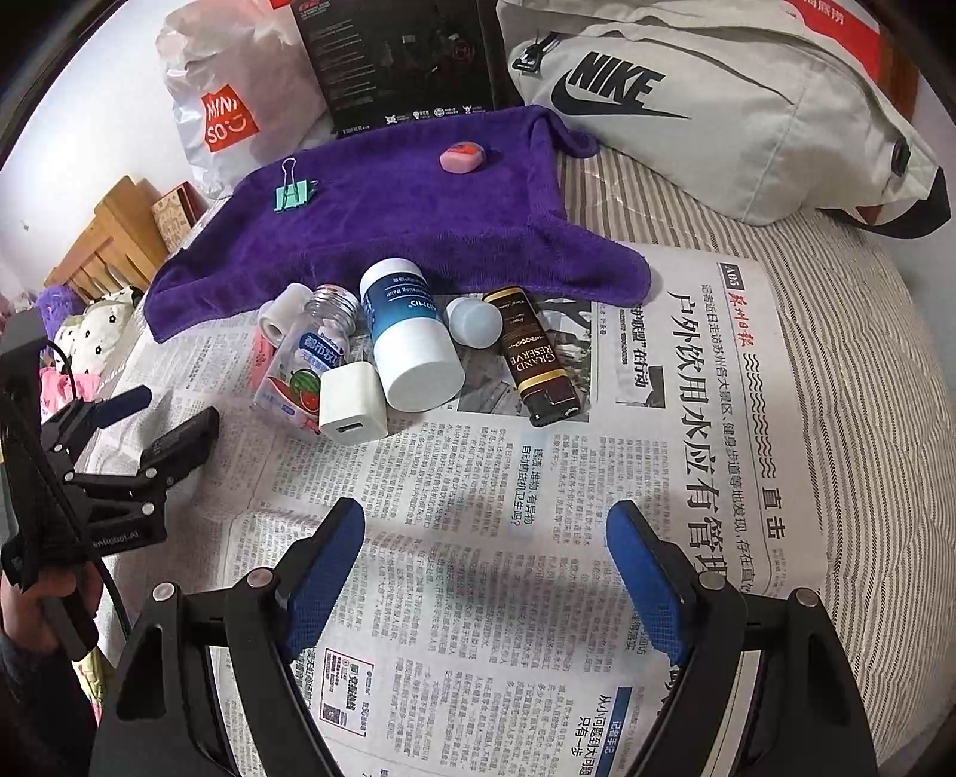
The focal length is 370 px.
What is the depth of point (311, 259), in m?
0.186
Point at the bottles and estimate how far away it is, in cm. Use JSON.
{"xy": [413, 335], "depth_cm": 15.0}
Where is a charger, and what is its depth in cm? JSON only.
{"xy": [351, 404], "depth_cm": 15.0}
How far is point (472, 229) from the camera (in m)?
0.171
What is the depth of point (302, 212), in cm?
27.7
